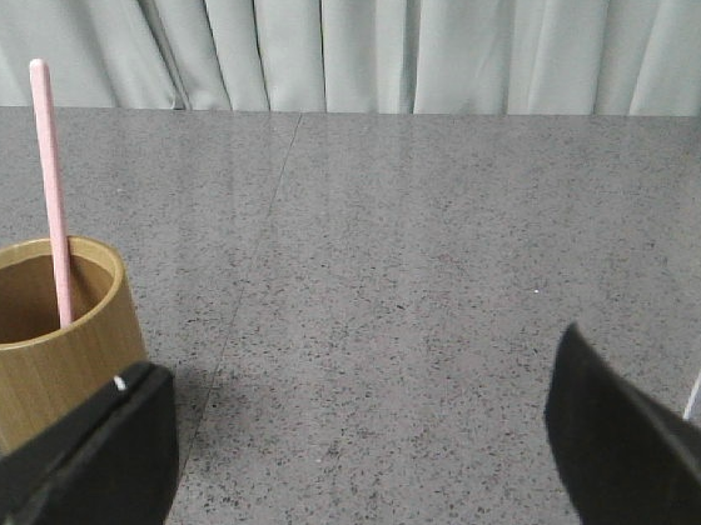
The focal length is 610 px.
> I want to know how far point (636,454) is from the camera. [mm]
85 mm.
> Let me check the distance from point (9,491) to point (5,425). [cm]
24.4 cm.
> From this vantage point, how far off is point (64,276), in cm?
31.3 cm.
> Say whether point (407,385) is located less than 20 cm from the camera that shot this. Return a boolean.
False
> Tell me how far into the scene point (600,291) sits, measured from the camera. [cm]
47.9 cm.
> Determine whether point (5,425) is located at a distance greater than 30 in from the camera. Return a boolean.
False
